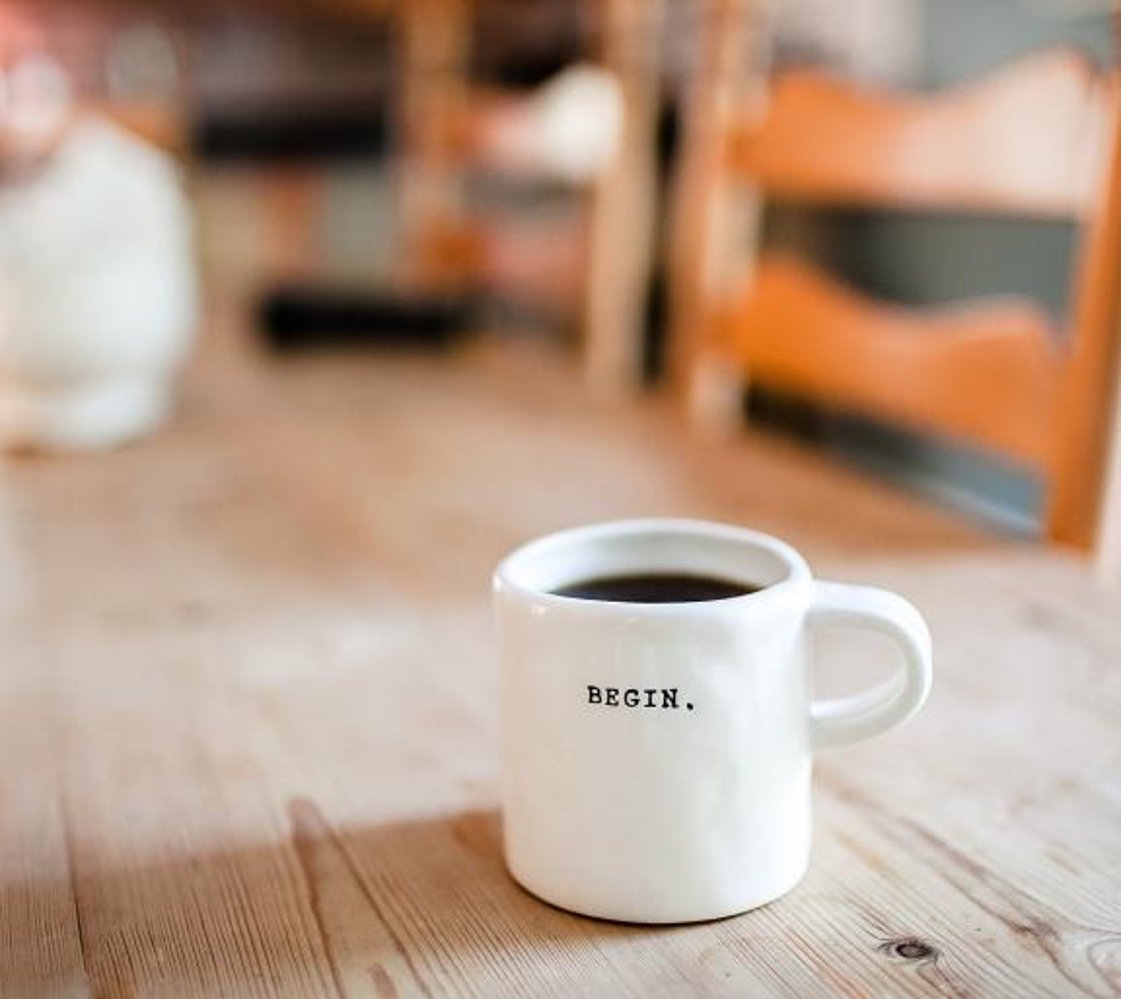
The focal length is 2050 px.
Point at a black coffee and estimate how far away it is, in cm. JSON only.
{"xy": [656, 589], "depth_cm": 57.7}
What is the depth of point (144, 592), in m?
0.85
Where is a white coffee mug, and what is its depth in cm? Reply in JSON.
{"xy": [674, 719], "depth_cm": 53.2}
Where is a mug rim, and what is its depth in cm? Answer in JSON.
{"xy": [652, 524], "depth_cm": 59.8}
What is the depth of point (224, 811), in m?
0.62
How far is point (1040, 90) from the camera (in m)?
0.88
